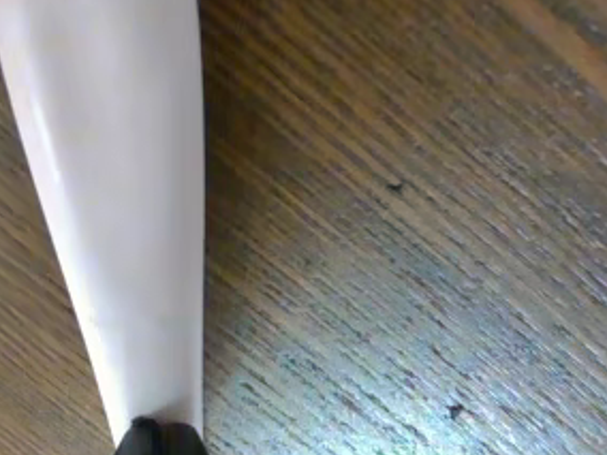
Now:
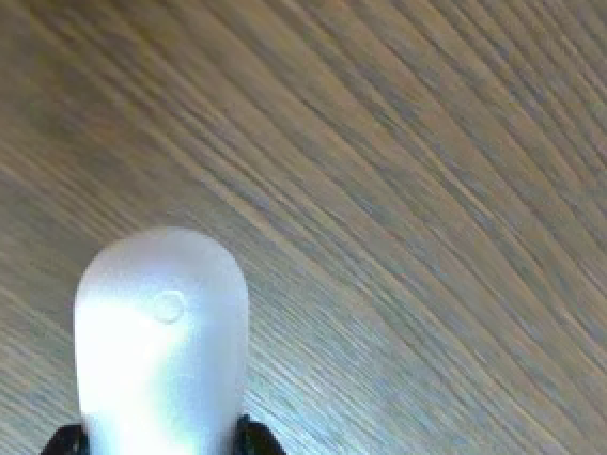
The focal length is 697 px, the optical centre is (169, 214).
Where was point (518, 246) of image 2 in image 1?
out of view
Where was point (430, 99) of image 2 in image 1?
out of view
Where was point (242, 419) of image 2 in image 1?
on the gripper
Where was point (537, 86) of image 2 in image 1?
out of view
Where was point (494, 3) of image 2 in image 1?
out of view
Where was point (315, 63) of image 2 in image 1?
out of view
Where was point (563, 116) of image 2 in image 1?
out of view
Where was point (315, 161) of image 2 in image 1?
out of view
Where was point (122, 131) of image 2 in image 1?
out of view
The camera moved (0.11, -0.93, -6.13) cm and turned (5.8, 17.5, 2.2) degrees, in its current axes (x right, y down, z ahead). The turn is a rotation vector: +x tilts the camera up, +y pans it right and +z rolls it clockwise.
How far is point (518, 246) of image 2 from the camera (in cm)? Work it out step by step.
Same point in image 1: out of view, so can't triangulate
Depth by eye ≈ 14.8 cm
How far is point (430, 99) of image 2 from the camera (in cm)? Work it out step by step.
Same point in image 1: out of view, so can't triangulate
Depth by eye ≈ 13.5 cm
